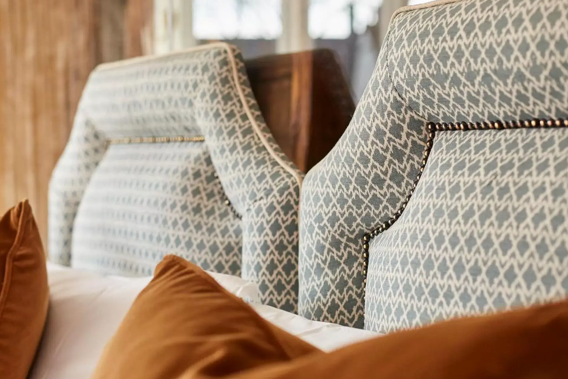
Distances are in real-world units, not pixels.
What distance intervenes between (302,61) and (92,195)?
665 mm

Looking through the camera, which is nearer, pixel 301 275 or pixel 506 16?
pixel 506 16

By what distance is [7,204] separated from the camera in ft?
8.35

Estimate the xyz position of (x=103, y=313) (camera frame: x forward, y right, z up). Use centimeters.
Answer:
(110, -30, -21)

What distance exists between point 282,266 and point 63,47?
65.4 inches

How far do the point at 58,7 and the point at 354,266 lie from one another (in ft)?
6.17

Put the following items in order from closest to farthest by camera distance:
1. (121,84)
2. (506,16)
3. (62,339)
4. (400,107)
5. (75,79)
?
(506,16) → (400,107) → (62,339) → (121,84) → (75,79)

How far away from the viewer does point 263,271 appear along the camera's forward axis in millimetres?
1172

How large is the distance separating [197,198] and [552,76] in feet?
2.63

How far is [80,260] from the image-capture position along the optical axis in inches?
66.5

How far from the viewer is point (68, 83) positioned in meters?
2.47

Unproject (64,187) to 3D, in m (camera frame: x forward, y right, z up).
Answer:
(1.80, -0.60, 0.00)

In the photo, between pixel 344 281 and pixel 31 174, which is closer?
pixel 344 281

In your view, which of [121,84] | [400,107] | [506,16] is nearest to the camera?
[506,16]

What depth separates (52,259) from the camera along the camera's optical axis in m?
1.85

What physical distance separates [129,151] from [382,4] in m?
0.75

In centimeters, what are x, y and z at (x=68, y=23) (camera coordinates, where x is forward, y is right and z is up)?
(244, -80, 61)

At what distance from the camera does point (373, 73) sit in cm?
96

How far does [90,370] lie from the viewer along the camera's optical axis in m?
1.00

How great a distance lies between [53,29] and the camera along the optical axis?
8.03 ft

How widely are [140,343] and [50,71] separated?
205cm

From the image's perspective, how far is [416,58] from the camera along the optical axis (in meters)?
0.87

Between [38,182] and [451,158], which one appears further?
[38,182]
